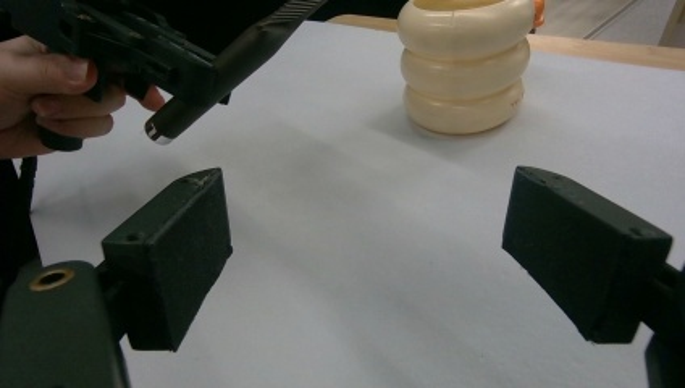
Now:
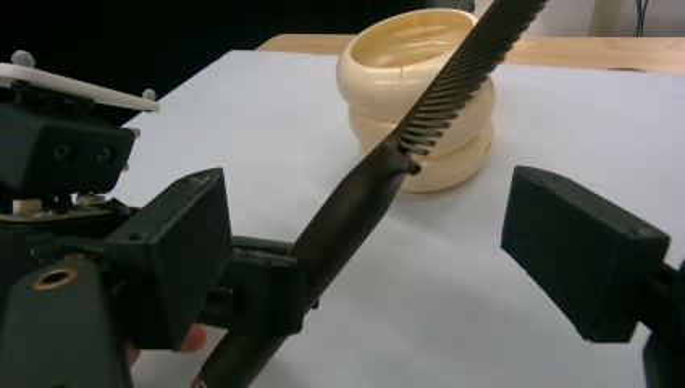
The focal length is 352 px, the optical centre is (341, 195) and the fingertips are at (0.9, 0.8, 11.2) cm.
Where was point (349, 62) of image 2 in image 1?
[411, 7]
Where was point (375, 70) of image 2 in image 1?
[431, 14]
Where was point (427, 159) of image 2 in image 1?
[459, 102]
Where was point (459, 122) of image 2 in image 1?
[492, 70]
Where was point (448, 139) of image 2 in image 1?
[480, 84]
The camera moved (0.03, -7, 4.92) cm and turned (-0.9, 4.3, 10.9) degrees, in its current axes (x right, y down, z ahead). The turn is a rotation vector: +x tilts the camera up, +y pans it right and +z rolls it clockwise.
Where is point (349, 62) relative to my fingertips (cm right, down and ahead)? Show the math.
Match in image 1: (411, 7)
Lens distortion: small
With the camera's turn undone = (411, 7) rotated by (0.9, -4.3, -10.9) degrees = (347, -6)
Shift in y = -6 - 62 = -68 px
Pixels from centre = -6 - 195 = -201 px
Depth = (focal length * move down - pixels from centre * move ahead) / shift = (352 * (-7) - (-201) * 4.92) / (-68) = (-2464 - (-988.92)) / (-68) = -1475.08 / (-68) = 21.7 cm
Right of the camera = (x - centre x) * depth / focal length = (349 - 341) * 21.7 / 352 = 0.5 cm
Down from the camera = (y - centre y) * depth / focal length = (62 - 195) * 21.7 / 352 = -8.2 cm
Offset = (right, down, depth) - fingertips = (0.5, -8.2, 21.7) - (0.9, 0.8, 11.2) = (-0.4, -9.0, 10.5) cm
Between the fingers? no
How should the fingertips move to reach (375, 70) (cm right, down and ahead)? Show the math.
Match in image 1: (431, 14)
Lens distortion: small
With the camera's turn undone = (431, 14) rotated by (0.9, -4.3, -10.9) degrees = (368, -2)
Shift in y = -2 - 70 = -72 px
Pixels from centre = -2 - 195 = -197 px
Depth = (focal length * move down - pixels from centre * move ahead) / shift = (352 * (-7) - (-197) * 4.92) / (-72) = (-2464 - (-969.24)) / (-72) = -1494.76 / (-72) = 20.8 cm
Right of the camera = (x - centre x) * depth / focal length = (375 - 341) * 20.8 / 352 = 2.0 cm
Down from the camera = (y - centre y) * depth / focal length = (70 - 195) * 20.8 / 352 = -7.4 cm
Offset = (right, down, depth) - fingertips = (2.0, -7.4, 20.8) - (0.9, 0.8, 11.2) = (1.1, -8.2, 9.6) cm
Between the fingers? no
